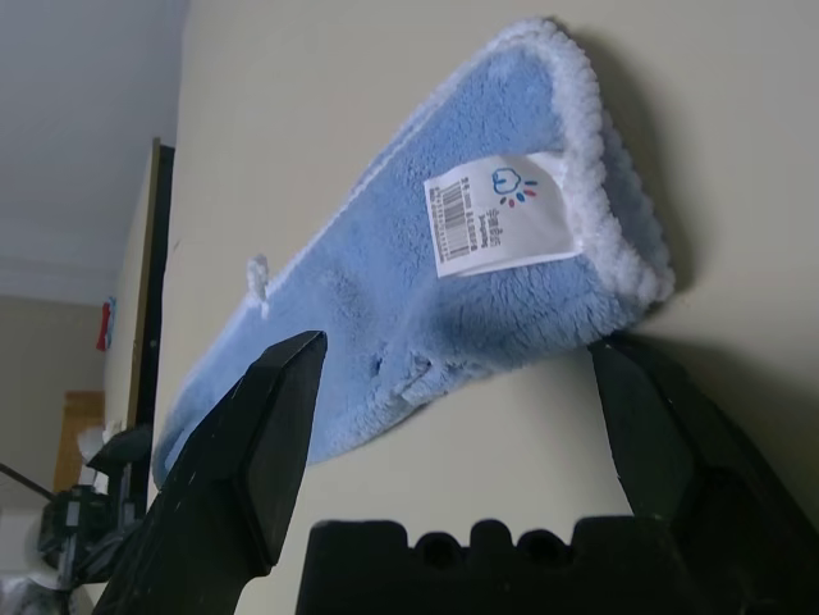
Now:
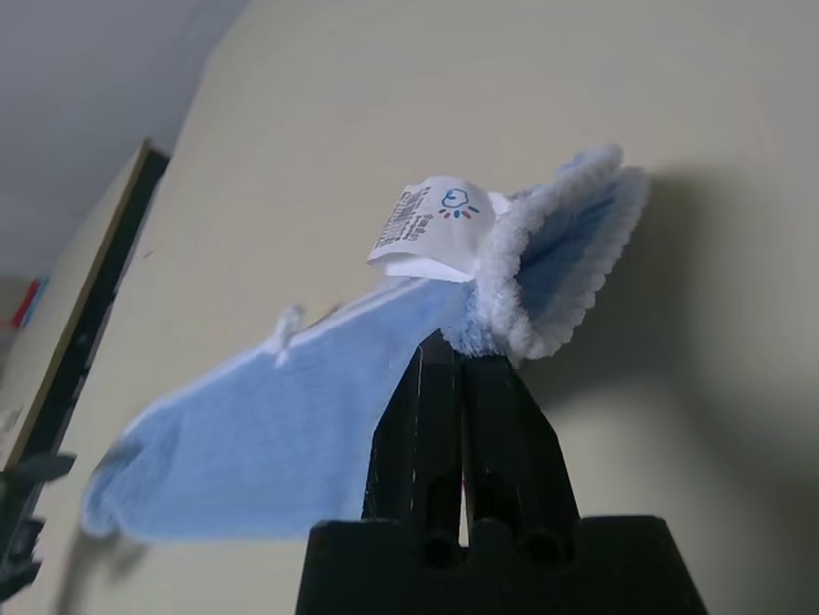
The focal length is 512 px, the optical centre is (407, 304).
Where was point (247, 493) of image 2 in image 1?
hidden
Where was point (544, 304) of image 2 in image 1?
moved
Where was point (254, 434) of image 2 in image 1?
hidden
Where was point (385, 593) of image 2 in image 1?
on the gripper
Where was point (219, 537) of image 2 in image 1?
hidden
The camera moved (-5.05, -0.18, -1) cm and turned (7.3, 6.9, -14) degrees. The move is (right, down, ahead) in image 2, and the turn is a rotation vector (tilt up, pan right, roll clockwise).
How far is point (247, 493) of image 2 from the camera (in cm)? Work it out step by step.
Same point in image 1: hidden, so can't triangulate
Depth by eye: about 23.4 cm
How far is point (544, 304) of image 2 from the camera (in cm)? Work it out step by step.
Same point in image 1: it moved, so can't triangulate
Depth by eye: about 13.0 cm
